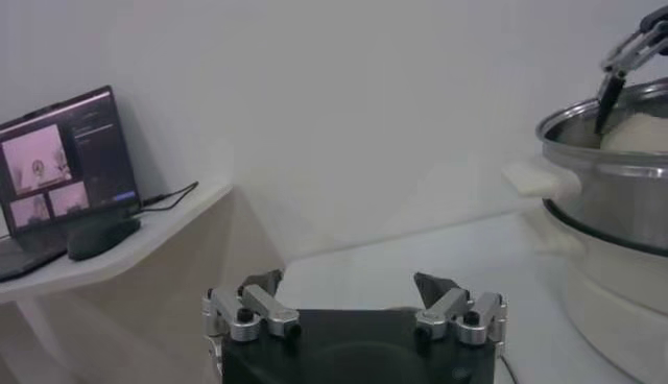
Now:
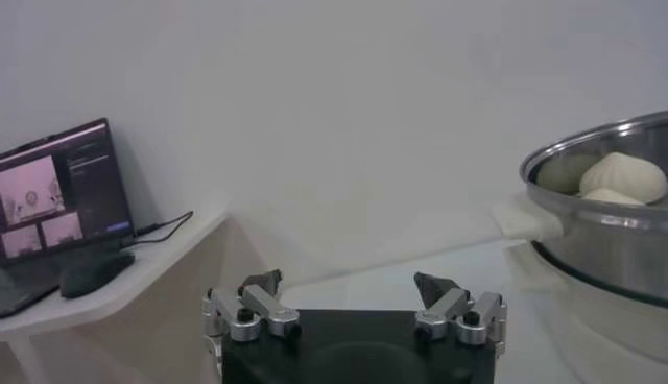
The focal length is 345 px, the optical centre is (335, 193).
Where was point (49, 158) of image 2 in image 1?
[55, 126]
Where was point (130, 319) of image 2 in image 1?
[138, 290]
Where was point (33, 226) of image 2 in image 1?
[41, 196]
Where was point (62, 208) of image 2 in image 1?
[69, 177]
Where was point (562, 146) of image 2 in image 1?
[581, 108]
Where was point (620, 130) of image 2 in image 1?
[644, 93]
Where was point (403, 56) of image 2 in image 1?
[414, 21]
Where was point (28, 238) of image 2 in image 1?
[36, 207]
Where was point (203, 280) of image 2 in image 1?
[208, 248]
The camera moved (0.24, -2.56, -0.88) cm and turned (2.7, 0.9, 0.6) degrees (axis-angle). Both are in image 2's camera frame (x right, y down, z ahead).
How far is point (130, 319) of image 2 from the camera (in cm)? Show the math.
Match in image 1: (138, 290)
Lens distortion: small
Without the rotation = (138, 290) rotated by (-2.7, -0.9, -0.6) degrees = (129, 311)
Disparity in y = 311 - 319 = -8 px, too small to triangulate
Depth by eye ≈ 81.6 cm
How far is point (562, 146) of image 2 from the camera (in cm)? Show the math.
Match in image 1: (581, 108)
Lens distortion: small
Without the rotation = (581, 108) rotated by (-2.7, -0.9, -0.6) degrees = (570, 123)
Disparity in y = 123 - 146 = -23 px
Pixels from centre = 123 - 193 = -70 px
Depth = (focal length * move down - pixels from centre * move ahead) / disparity = (345 * (-2.56) - (-70) * (-0.88)) / (-23) = (-883.2 - 61.6) / (-23) = -944.8 / (-23) = 41.1 cm
